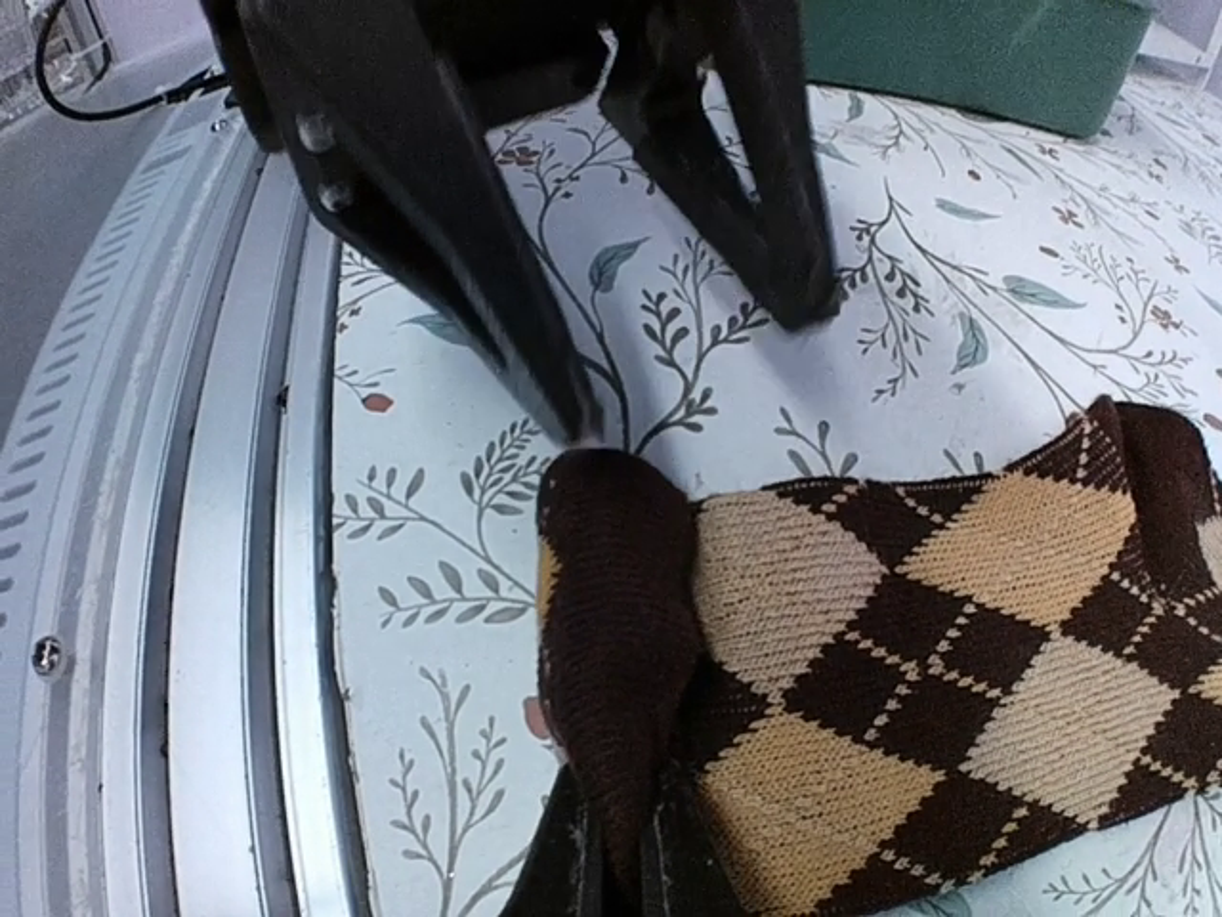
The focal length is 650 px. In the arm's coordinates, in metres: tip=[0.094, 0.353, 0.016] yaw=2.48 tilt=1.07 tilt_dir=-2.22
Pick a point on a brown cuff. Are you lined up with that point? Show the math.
Brown cuff: at (611, 574)
Going straight down, the gripper lands at: (622, 787)
Offset right in the picture ≈ 0.001 m
Offset up in the picture ≈ 0.030 m
Picture right, in the arm's axes = (cos(yaw), sin(yaw)) = (cos(2.48), sin(2.48)) = (-0.789, 0.614)
Picture up, in the arm's axes = (-sin(yaw), cos(yaw)) = (-0.614, -0.789)
Move = offset right × picture right + offset up × picture up = 0.001 × (-0.789, 0.614) + 0.030 × (-0.614, -0.789) = (-0.019, -0.023) m
Goal = tip + move = (0.094, 0.353) + (-0.019, -0.023) = (0.075, 0.330) m
Distance to move = √((-0.019)² + (-0.023)²) = 0.030 m
Lined up (within 0.02 m)? 0.030 ≥ 0.02, so no
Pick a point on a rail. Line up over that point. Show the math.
Rail: at (212, 478)
Going straight down, the gripper lands at: (622, 787)
Offset right in the picture ≈ -0.100 m
Offset up in the picture ≈ 0.069 m
Picture right, in the arm's axes = (cos(yaw), sin(yaw)) = (cos(2.48), sin(2.48)) = (-0.789, 0.614)
Picture up, in the arm's axes = (-sin(yaw), cos(yaw)) = (-0.614, -0.789)
Move = offset right × picture right + offset up × picture up = -0.100 × (-0.789, 0.614) + 0.069 × (-0.614, -0.789) = (0.037, -0.116) m
Goal = tip + move = (0.094, 0.353) + (0.037, -0.116) = (0.131, 0.237) m
Distance to move = √(0.037² + (-0.116)²) = 0.122 m
Already lined up (within 0.02 m)? 0.122 ≥ 0.02, so no
